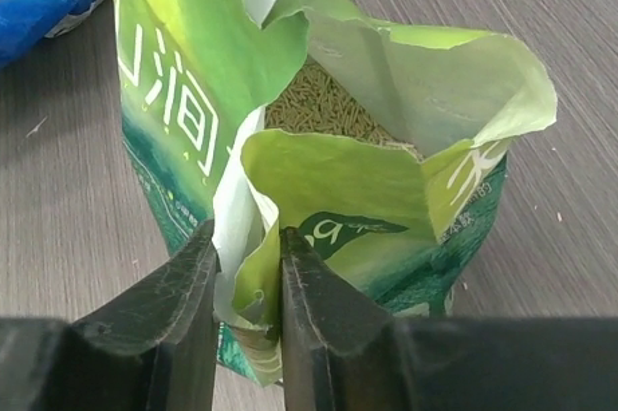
Estimate the left/right move needed to align the gripper with the green pouch. [millimeters]
=> left 7 mm
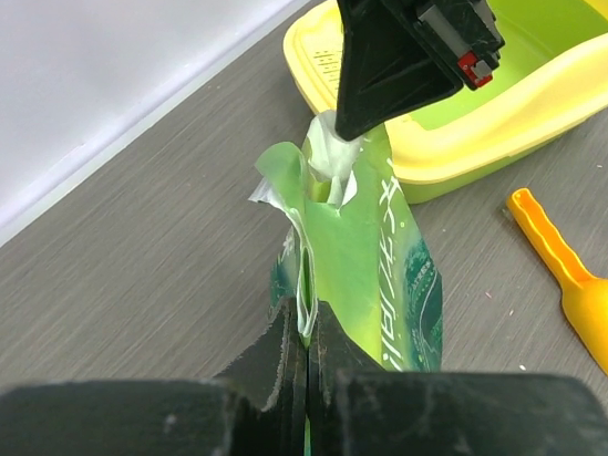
Estimate the left/right move needed to align the gripper with the orange scoop. [millimeters]
=> right 267 mm
